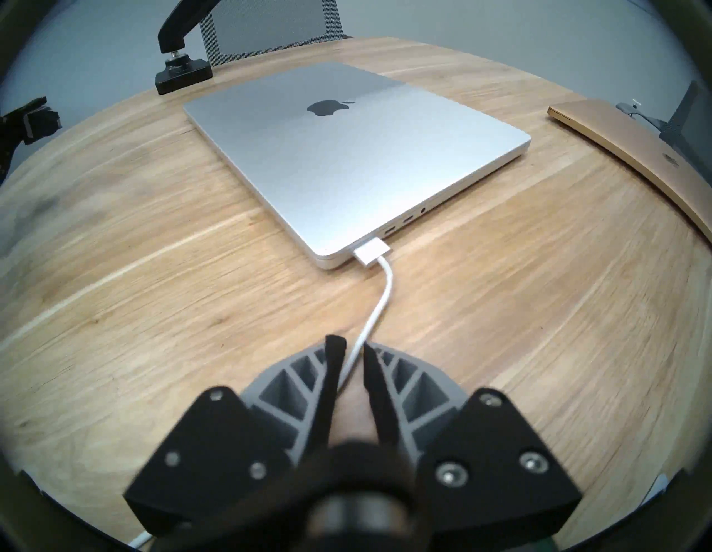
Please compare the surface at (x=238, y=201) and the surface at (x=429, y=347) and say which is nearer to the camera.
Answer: The surface at (x=429, y=347)
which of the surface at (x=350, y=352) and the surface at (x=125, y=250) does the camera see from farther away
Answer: The surface at (x=125, y=250)
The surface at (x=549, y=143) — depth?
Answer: 24.0 cm
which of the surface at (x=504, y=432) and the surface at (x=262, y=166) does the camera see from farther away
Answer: The surface at (x=262, y=166)
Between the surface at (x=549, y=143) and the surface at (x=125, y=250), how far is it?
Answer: 37.9 cm
